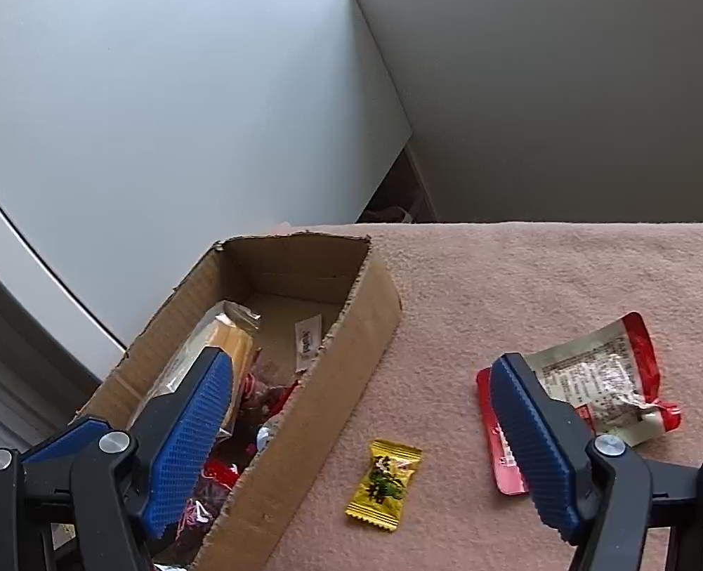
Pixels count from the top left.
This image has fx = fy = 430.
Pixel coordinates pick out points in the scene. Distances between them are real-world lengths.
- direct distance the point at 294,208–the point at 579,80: 48.0 centimetres.
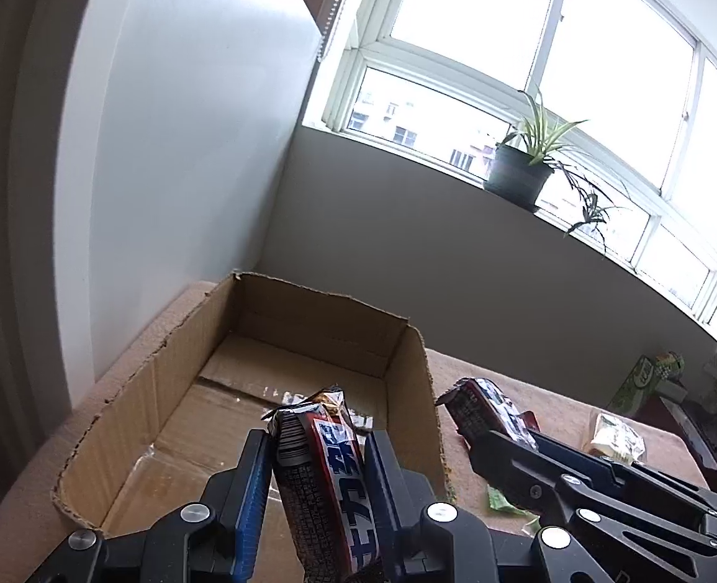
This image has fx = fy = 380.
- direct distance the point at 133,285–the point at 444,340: 75.8 centimetres.
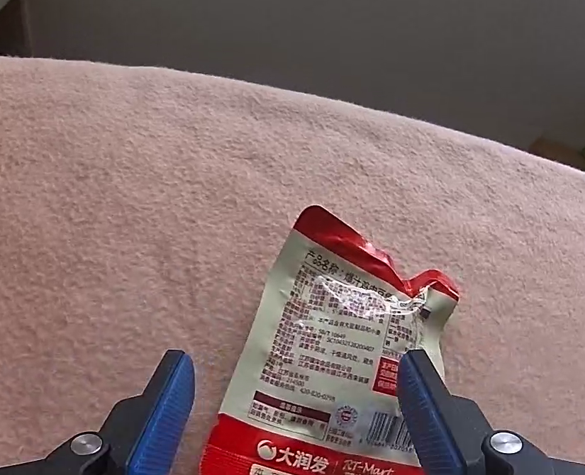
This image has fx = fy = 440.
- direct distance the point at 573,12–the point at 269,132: 69.3 centimetres.
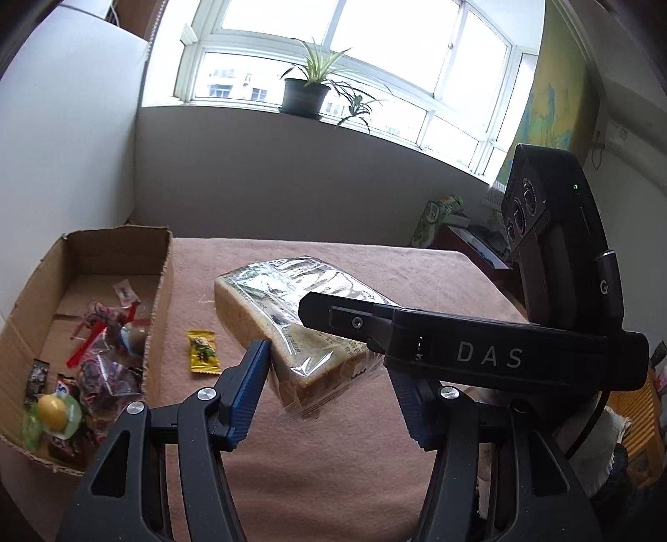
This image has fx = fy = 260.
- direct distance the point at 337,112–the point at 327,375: 161.9 centimetres.
